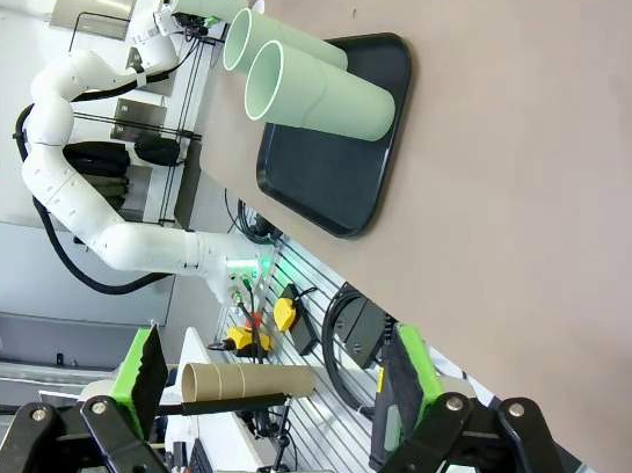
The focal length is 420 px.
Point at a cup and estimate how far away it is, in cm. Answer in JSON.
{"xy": [296, 89], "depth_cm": 39.8}
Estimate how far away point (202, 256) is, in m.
0.974
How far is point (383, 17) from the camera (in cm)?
50.0
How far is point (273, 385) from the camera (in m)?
0.735
